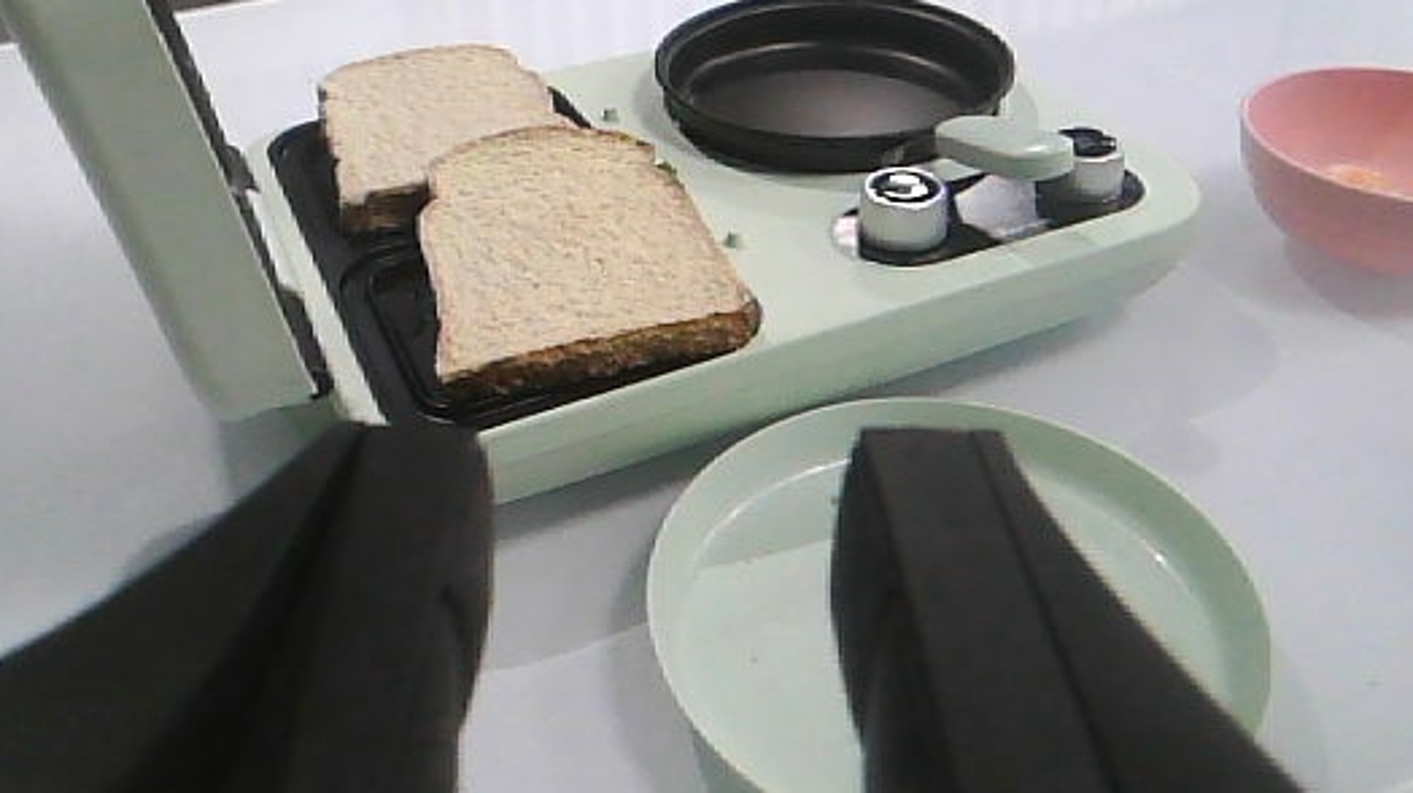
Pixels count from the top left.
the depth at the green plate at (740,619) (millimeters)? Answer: The green plate at (740,619) has a depth from the camera of 413 mm.
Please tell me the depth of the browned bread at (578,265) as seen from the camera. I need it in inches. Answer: The depth of the browned bread at (578,265) is 18.3 in.
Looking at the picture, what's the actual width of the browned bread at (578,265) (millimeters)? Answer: For the browned bread at (578,265), the width is 102 mm.
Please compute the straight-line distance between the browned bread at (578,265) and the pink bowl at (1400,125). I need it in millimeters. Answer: From the browned bread at (578,265) to the pink bowl at (1400,125) it is 402 mm.
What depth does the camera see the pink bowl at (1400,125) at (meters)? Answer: The distance between the lens and the pink bowl at (1400,125) is 0.615 m.
